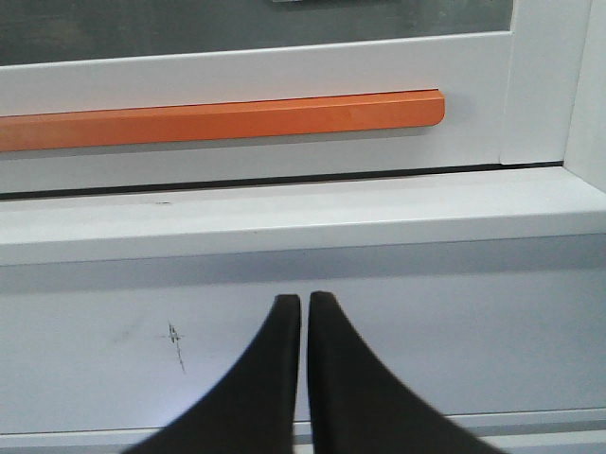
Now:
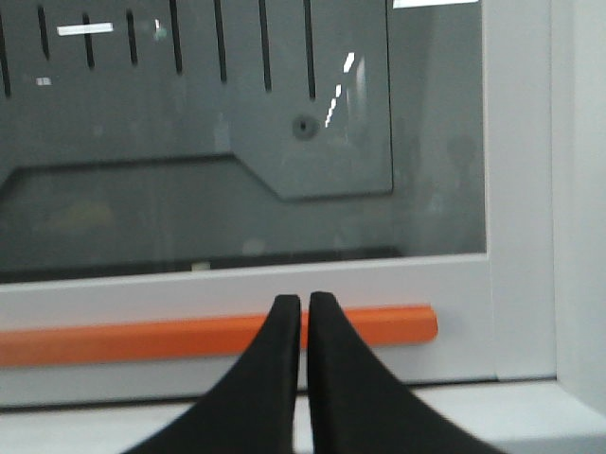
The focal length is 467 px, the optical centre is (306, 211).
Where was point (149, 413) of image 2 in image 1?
[141, 198]
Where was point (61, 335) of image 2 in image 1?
[36, 117]
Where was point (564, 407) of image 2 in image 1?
[567, 189]
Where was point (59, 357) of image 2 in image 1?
[38, 140]
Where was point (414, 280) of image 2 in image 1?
[424, 57]
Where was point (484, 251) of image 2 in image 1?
[508, 26]
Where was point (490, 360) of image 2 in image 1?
[496, 146]
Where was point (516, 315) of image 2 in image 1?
[532, 97]
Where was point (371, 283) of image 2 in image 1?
[376, 61]
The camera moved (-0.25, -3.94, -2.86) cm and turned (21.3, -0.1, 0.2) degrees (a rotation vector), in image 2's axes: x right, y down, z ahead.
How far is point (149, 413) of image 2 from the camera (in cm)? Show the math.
Same point in image 1: (141, 198)
Lens distortion: small
With the camera's turn undone = (141, 198) rotated by (-21.3, 0.1, -0.2) degrees = (132, 379)
Shift in y = 379 - 413 = -34 px
Pixels from centre = 379 - 211 = 168 px
Depth = (focal length · move down - pixels from centre · move ahead) / shift = (467 · (-3.94) - 168 · (-2.86)) / (-34) = (-1839.98 - (-480.48)) / (-34) = -1359.5 / (-34) = 40.0 cm
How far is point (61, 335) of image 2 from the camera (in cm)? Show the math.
Same point in image 1: (36, 117)
Lens distortion: small
With the camera's turn undone = (36, 117) rotated by (-21.3, 0.1, -0.2) degrees = (38, 294)
Shift in y = 294 - 335 = -41 px
Pixels from centre = 294 - 211 = 83 px
Depth = (focal length · move down - pixels from centre · move ahead) / shift = (467 · (-3.94) - 83 · (-2.86)) / (-41) = (-1839.98 - (-237.38)) / (-41) = -1602.6 / (-41) = 39.1 cm
